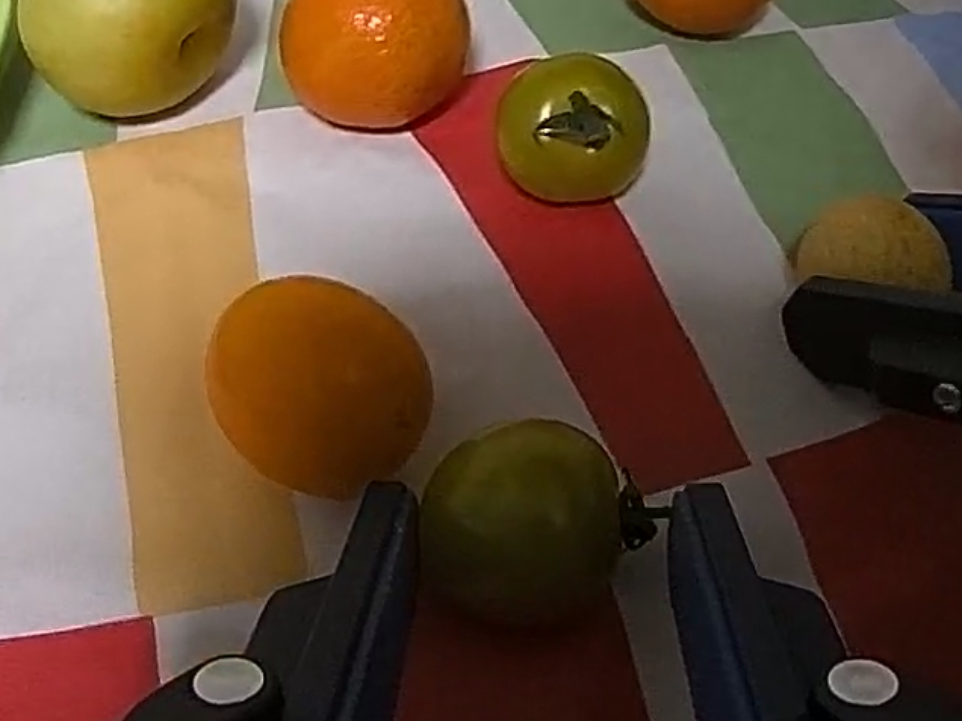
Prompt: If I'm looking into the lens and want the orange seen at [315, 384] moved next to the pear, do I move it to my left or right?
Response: right

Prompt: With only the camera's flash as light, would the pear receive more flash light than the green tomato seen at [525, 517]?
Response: no

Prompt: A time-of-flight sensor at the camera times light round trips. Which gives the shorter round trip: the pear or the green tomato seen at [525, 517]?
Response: the green tomato

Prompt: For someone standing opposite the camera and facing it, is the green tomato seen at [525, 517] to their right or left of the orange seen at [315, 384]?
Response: left

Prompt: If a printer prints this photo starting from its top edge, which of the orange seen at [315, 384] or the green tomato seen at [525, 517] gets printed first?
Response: the orange

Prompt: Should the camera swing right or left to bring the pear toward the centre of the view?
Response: left

